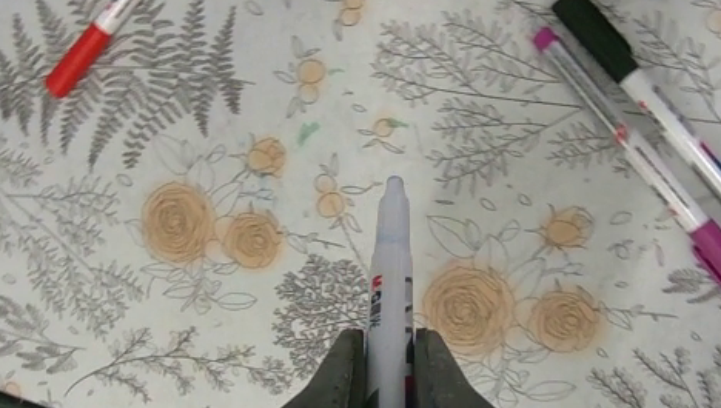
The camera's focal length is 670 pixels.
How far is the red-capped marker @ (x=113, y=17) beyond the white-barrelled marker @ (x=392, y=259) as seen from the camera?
about 181 millimetres
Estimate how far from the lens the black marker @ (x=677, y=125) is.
about 253 millimetres
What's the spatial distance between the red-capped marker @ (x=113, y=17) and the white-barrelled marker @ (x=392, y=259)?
about 241 millimetres
